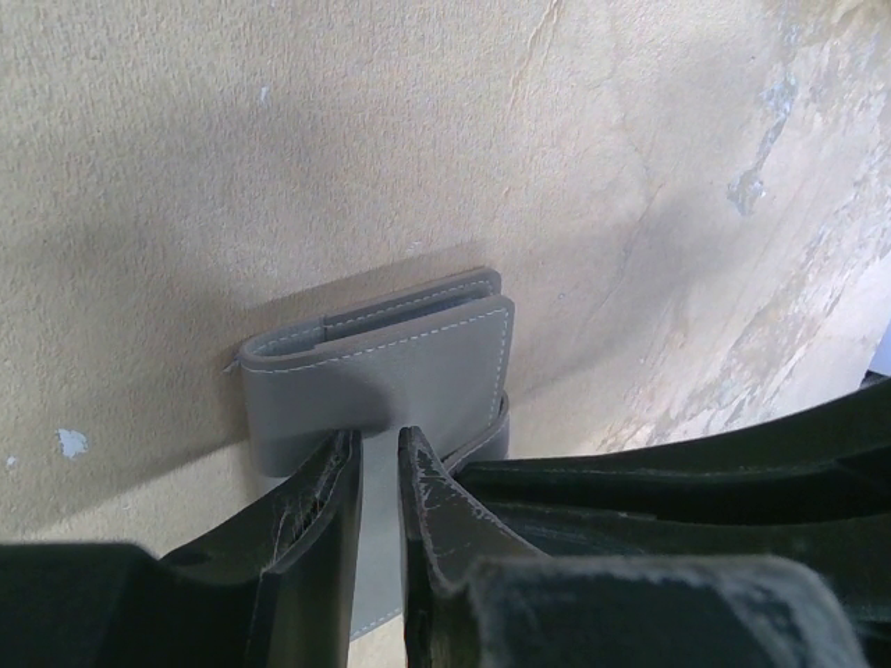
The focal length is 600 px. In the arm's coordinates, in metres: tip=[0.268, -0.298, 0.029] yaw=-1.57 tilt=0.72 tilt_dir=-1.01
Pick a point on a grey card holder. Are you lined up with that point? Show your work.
Grey card holder: pixel (390, 365)
Where the gripper would land, going straight down: (368, 431)
Offset right in the image ~ 0.006 m
Offset up in the image ~ 0.018 m
Image right, in the arm's axes = (cos(yaw), sin(yaw)) = (cos(-1.57), sin(-1.57)) = (0.001, -1.000)
Image up, in the arm's axes = (-sin(yaw), cos(yaw)) = (1.000, 0.001)
Move = offset right * image right + offset up * image up = 0.006 * (0.001, -1.000) + 0.018 * (1.000, 0.001) = (0.018, -0.006) m
Target = tip + move = (0.268, -0.298) + (0.018, -0.006) = (0.286, -0.304) m
Length of the move = sqrt(0.018**2 + (-0.006)**2) = 0.019 m
Lined up (within 0.02 m)? 0.019 < 0.02, so yes
